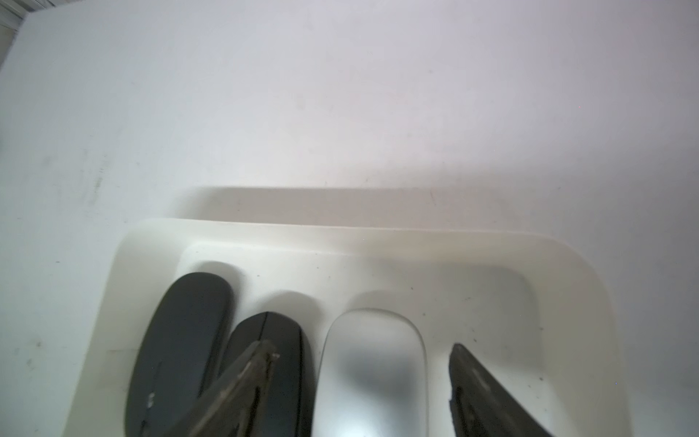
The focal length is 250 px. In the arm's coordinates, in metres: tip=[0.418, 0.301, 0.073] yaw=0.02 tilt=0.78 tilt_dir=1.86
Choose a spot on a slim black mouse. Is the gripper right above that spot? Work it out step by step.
Slim black mouse: at (173, 374)
Spot straight below the gripper: (374, 335)
Error right in the picture ~ -0.125 m
Error up in the picture ~ -0.025 m
Picture right, in the arm's axes = (cos(yaw), sin(yaw)) = (cos(0.02), sin(0.02)) = (1.000, 0.020)
Picture up, in the arm's axes = (-sin(yaw), cos(yaw)) = (-0.020, 1.000)
Move = error right * picture right + error up * picture up = -0.125 * (1.000, 0.020) + (-0.025) * (-0.020, 1.000) = (-0.124, -0.028) m
New position = tip + move = (0.418, 0.301) + (-0.124, -0.028) = (0.294, 0.273) m
Length of the move = sqrt((-0.124)**2 + (-0.028)**2) = 0.127 m
Lined up (within 0.02 m)? 0.127 >= 0.02, so no
